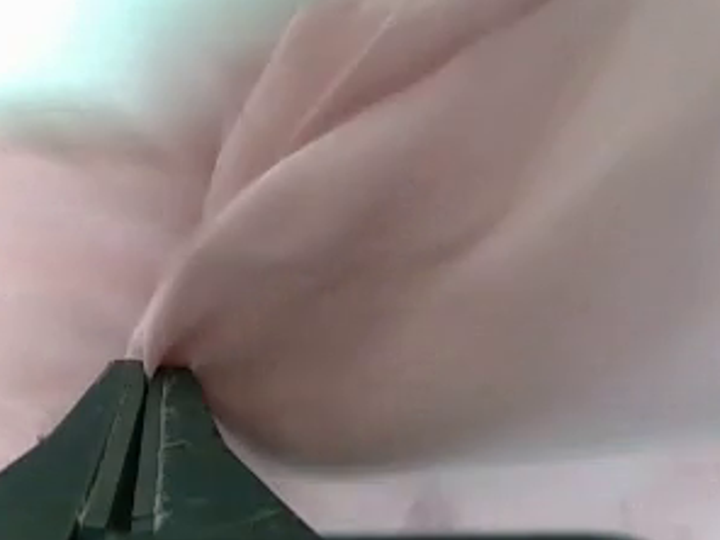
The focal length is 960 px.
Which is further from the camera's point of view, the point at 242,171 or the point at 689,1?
the point at 242,171

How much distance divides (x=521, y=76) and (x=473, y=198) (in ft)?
0.079

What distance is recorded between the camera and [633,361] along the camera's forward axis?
0.669 ft

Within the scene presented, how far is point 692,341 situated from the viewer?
0.202 metres

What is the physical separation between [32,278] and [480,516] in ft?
0.403

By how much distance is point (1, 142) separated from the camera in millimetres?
218

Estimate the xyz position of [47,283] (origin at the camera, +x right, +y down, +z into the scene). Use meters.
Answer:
(-0.077, 0.003, 0.228)

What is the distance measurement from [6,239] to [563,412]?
135mm

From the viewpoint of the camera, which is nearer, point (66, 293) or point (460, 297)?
point (460, 297)

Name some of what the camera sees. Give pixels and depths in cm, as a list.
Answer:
- leg (397, 244): 19.0 cm

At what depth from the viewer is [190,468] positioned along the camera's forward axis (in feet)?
0.318

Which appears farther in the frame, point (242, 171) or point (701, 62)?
point (242, 171)

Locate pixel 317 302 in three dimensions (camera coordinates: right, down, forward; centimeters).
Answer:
(-0.9, 0.7, 19.3)

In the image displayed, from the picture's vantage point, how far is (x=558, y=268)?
192mm

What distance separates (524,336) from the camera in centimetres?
19.9

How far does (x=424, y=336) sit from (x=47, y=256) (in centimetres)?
9.4

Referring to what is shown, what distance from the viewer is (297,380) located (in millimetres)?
202

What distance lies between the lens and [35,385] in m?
0.243
